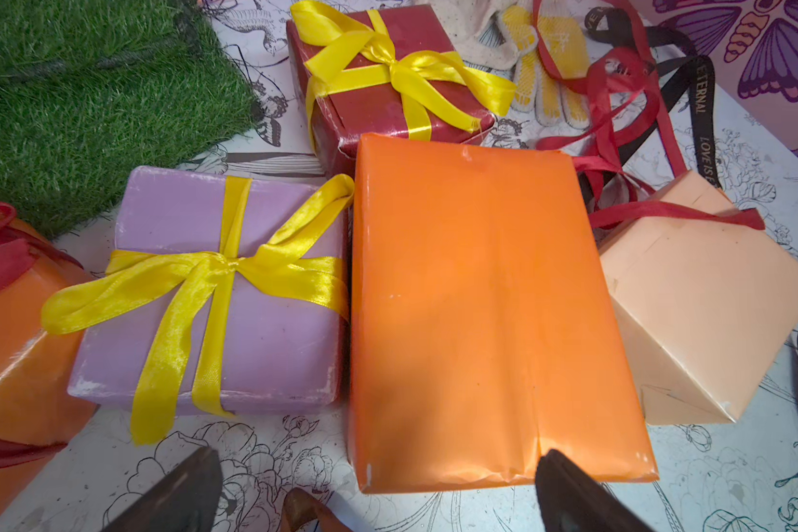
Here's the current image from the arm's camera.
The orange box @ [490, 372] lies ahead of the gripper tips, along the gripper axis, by 5.6 cm.
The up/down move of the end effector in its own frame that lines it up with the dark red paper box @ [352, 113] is 8.4 cm up.
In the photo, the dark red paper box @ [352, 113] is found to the left of the gripper.
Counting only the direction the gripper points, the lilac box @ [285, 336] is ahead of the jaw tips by 8.4 cm.
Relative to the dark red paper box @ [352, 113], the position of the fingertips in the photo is lower.
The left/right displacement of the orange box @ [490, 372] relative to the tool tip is 5.2 cm to the right.
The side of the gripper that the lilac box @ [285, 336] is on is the left.
